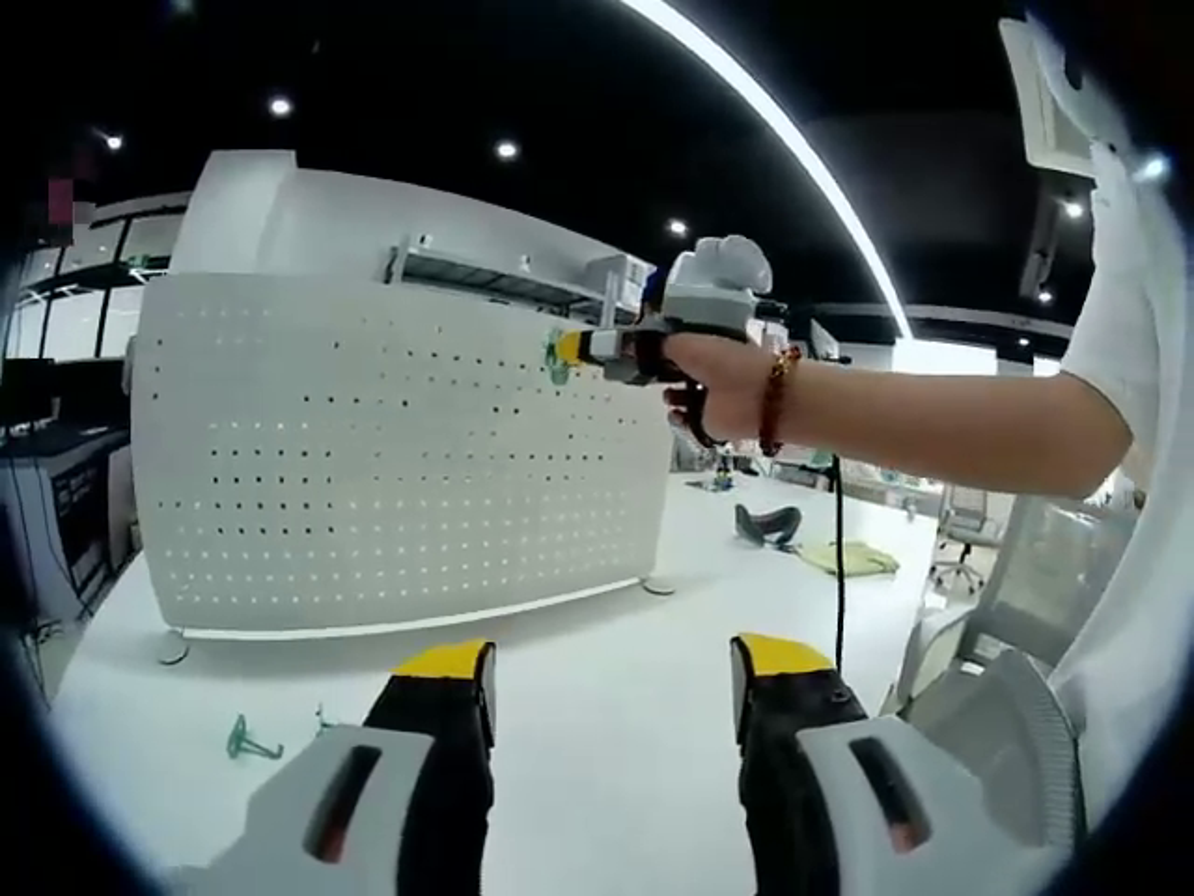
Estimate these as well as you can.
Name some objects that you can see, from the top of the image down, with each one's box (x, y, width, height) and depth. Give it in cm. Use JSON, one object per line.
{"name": "metal shelf", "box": [401, 248, 203, 64], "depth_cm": 206.8}
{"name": "white pegboard", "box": [132, 274, 540, 361], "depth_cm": 29.9}
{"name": "beaded bracelet", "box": [759, 347, 43, 110], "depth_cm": 21.4}
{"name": "yellow cloth", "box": [797, 541, 102, 36], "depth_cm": 74.4}

